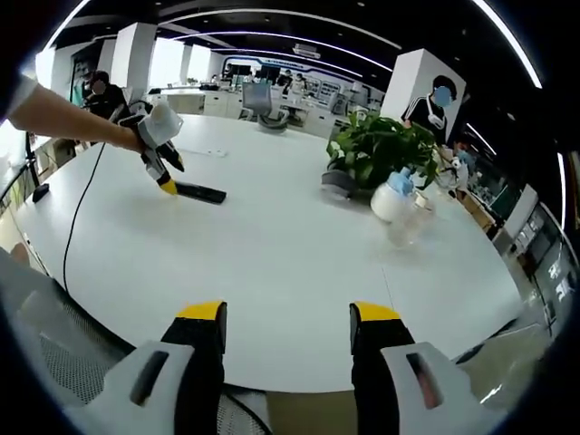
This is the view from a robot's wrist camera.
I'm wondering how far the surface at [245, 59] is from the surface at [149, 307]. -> 625.4 cm
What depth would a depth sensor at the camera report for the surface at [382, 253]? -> 39.7 cm
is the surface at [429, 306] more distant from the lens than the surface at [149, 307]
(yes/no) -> yes
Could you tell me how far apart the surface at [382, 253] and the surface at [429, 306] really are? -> 17.3 cm
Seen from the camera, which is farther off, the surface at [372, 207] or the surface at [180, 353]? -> the surface at [372, 207]
